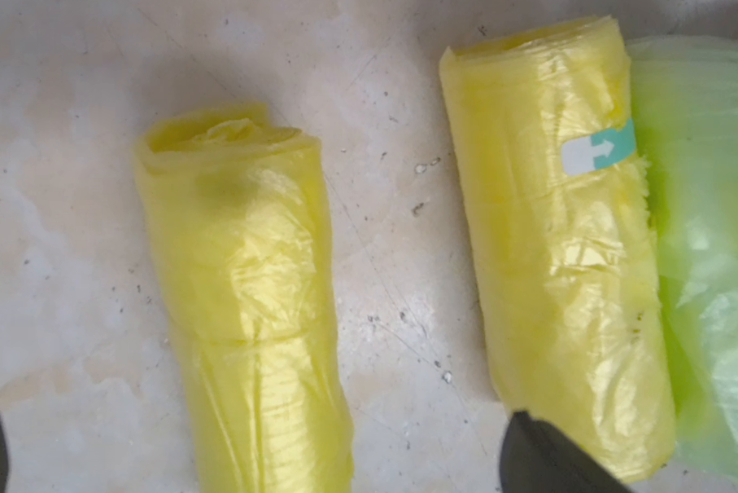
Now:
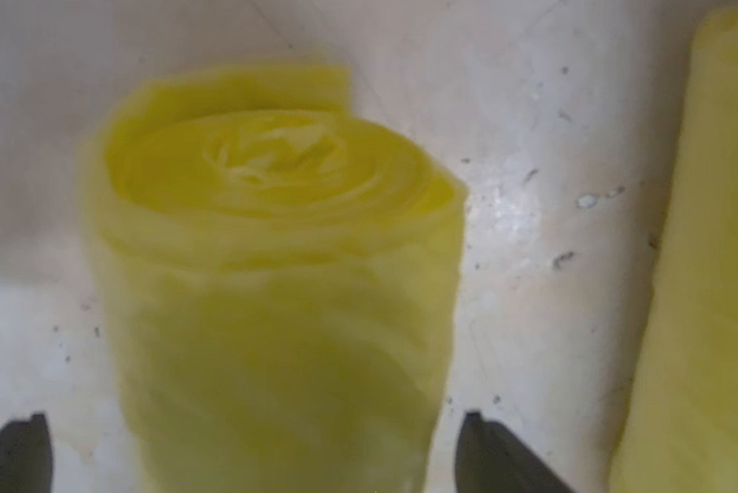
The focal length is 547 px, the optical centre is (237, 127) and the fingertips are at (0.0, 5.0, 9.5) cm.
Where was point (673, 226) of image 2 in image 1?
[461, 173]
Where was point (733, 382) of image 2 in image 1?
[495, 239]
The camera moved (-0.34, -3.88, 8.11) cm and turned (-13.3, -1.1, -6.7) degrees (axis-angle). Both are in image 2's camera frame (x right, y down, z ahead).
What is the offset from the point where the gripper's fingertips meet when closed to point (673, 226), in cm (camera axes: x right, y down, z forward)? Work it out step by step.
Match in image 1: (461, 173)
Lens distortion: small
With the camera's turn undone = (461, 173) rotated by (13.3, 1.1, 6.7) degrees = (474, 72)
Disparity in x = 474 - 673 = -199 px
Pixels from centre = 474 - 237 = 237 px
Depth = (focal length × move right - pixels from centre × move ahead) / disparity = (547 × (-0.34) - 237 × 8.11) / (-199) = (-185.98 - 1922.07) / (-199) = -2108.05 / (-199) = 10.6 cm
Right of the camera = (x - centre x) × depth / focal length = (673 - 237) × 10.6 / 547 = 8.4 cm
Down from the camera = (y - centre y) × depth / focal length = (226 - 127) × 10.6 / 547 = 1.9 cm
Offset = (right, down, depth) - fingertips = (8.4, 1.9, 10.6) - (0.0, 5.0, 9.5) = (8.4, -3.1, 1.1) cm
Would the fingertips close on that exact spot? no
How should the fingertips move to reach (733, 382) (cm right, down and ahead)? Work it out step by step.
Match in image 1: (495, 239)
Lens distortion: small
With the camera's turn undone = (495, 239) rotated by (13.3, 1.1, 6.7) degrees = (494, 140)
Disparity in y = 140 - 382 = -242 px
Pixels from centre = 140 - 127 = 13 px
Depth = (focal length × move down - pixels from centre × move ahead) / disparity = (547 × (-3.88) - 13 × 8.11) / (-242) = (-2122.36 - 105.43) / (-242) = -2227.79 / (-242) = 9.2 cm
Right of the camera ≈ 8.3 cm
Down from the camera ≈ 4.0 cm
Offset = (right, down, depth) - fingertips = (8.3, 4.0, 9.2) - (0.0, 5.0, 9.5) = (8.3, -1.0, -0.3) cm
Would the fingertips close on that exact spot? no
